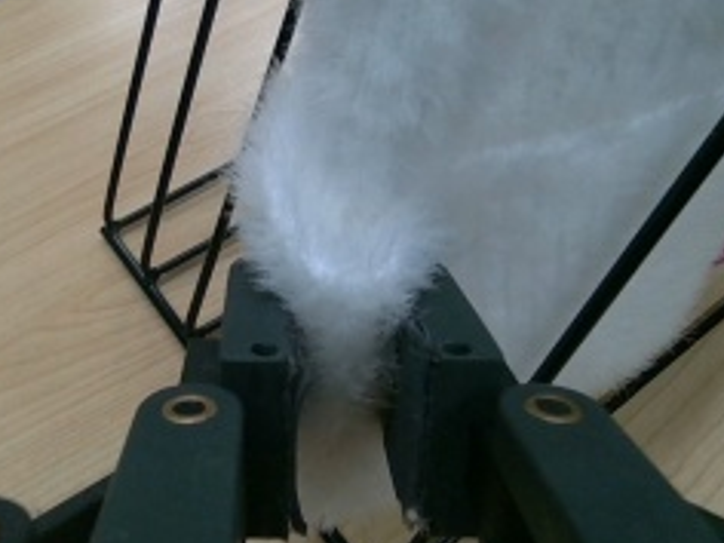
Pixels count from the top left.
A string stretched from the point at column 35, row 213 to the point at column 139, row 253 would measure 0.052 m.
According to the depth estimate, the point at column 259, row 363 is 0.074 m from the camera.
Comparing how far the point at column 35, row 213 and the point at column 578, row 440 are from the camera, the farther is the point at column 35, row 213.
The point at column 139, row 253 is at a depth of 0.237 m.
